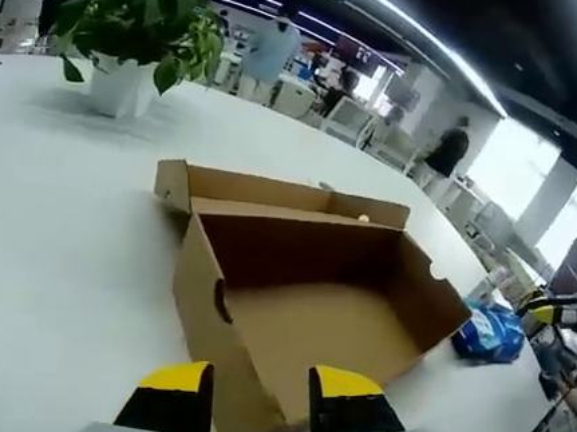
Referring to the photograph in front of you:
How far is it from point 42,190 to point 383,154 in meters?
3.292

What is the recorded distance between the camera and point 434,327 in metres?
0.306

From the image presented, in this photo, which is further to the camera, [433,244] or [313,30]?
[313,30]

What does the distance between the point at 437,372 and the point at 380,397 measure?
32.1 cm

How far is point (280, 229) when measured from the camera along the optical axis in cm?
24.8

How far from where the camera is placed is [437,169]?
9.758 feet

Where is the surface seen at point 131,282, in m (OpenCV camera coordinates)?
(-0.138, 0.058, 0.218)

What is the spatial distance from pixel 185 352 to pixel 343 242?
7.98 inches

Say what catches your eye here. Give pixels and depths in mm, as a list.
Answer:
- potted plant (139, 34): 336 mm

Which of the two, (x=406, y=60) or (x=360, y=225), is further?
(x=406, y=60)

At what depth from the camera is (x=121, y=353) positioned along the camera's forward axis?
16.4cm

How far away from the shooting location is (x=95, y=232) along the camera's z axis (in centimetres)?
23.8

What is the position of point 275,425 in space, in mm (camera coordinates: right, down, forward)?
(-4, 100, 107)

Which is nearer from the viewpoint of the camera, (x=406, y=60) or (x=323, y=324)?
(x=323, y=324)

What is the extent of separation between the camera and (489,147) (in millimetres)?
3802

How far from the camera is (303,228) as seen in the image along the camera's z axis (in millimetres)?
264

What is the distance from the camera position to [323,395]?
78 millimetres

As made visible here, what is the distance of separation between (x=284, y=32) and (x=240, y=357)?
2.692 m
